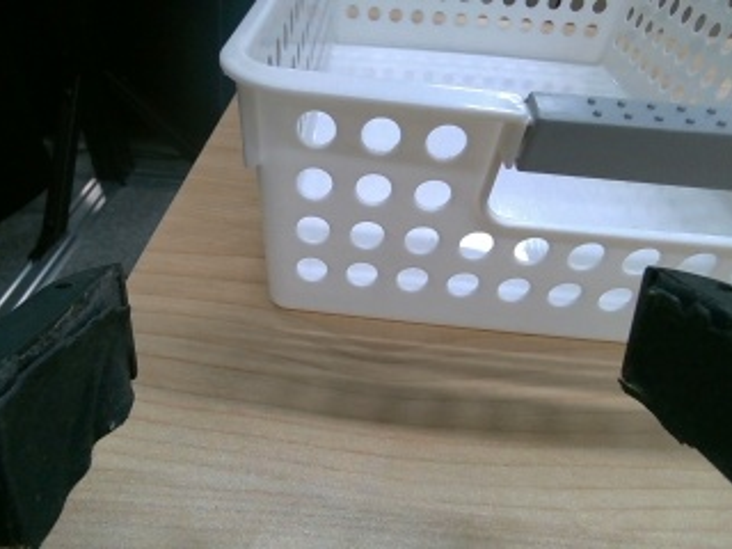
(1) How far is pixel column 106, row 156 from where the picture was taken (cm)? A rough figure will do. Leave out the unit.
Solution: 149
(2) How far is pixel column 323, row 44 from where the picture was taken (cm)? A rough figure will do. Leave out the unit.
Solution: 30
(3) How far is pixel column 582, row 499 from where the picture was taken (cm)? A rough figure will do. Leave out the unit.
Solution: 13
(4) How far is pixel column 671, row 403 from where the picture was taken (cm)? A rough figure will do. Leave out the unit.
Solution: 9
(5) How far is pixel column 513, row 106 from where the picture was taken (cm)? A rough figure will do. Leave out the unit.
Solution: 11
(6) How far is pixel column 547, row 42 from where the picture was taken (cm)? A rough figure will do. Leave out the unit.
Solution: 35
